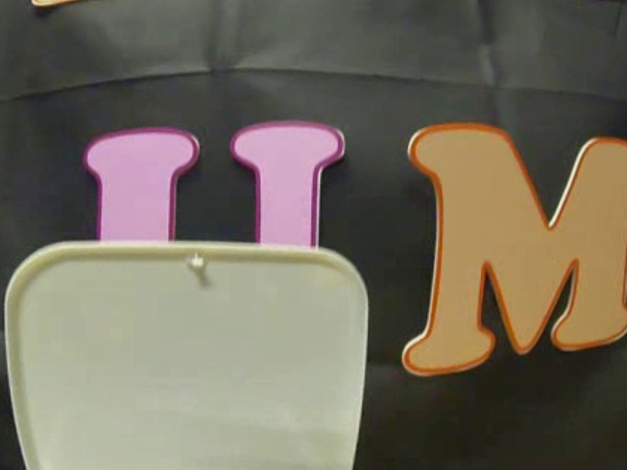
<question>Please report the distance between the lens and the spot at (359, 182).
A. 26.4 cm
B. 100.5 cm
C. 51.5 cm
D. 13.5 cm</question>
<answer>C</answer>
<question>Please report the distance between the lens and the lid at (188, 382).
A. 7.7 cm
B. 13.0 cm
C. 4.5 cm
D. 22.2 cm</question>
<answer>D</answer>
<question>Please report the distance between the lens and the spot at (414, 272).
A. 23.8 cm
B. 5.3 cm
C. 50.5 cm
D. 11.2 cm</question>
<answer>C</answer>
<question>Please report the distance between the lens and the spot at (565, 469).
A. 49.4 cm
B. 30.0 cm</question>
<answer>A</answer>
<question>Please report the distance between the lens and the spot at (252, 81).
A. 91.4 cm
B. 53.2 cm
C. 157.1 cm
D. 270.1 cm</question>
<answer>B</answer>
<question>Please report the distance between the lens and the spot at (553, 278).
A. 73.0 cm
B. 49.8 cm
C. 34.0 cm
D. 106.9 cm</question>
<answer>B</answer>
